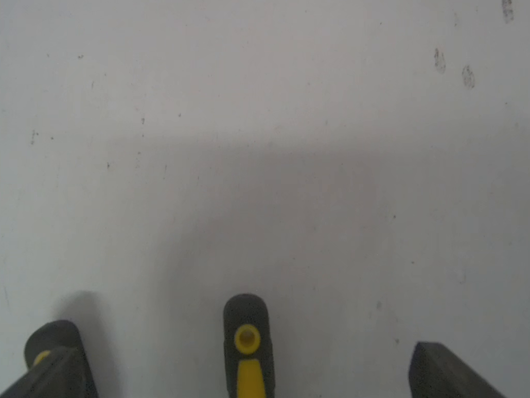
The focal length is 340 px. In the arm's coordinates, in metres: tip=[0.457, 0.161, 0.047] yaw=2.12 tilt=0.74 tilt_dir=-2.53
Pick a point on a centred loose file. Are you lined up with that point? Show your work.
Centred loose file: pixel (248, 377)
Spot straight below the gripper: (233, 343)
Error right in the image ≈ 0.004 m
Error up in the image ≈ -0.009 m
Image right, in the arm's axes = (cos(yaw), sin(yaw)) = (cos(2.12), sin(2.12)) = (-0.522, 0.853)
Image up, in the arm's axes = (-sin(yaw), cos(yaw)) = (-0.853, -0.522)
Move = error right · image right + error up · image up = 0.004 · (-0.522, 0.853) + (-0.009) · (-0.853, -0.522) = (0.006, 0.008) m
Target = tip + move = (0.457, 0.161) + (0.006, 0.008) = (0.463, 0.169) m
Length of the move = √(0.006² + 0.008²) = 0.010 m
Lined up (within 0.02 m)? 0.010 < 0.02, so yes
